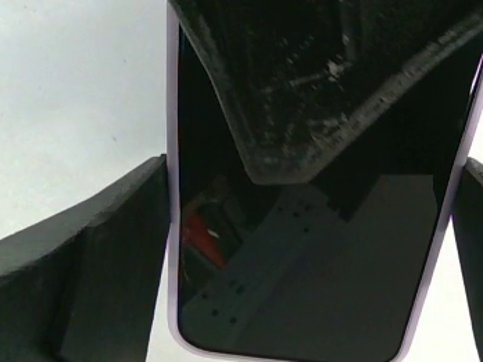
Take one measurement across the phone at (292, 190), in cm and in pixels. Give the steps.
Real span ≈ 7.3 cm
Opposite edges: (171, 189), (453, 192)
Span in pixels = √((453 − 171)² + (192 − 189)²) = 282 px
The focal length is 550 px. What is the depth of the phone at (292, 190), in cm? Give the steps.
Depth = focal length × real span / span in pixels = 550 × 7.3 / 282 = 14.2 cm
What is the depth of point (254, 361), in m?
0.17
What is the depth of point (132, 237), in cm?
11.2
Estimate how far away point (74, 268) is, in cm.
8.5
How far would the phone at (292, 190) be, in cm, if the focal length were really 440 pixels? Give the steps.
Depth = focal length × real span / span in pixels = 440 × 7.3 / 282 = 11.4 cm
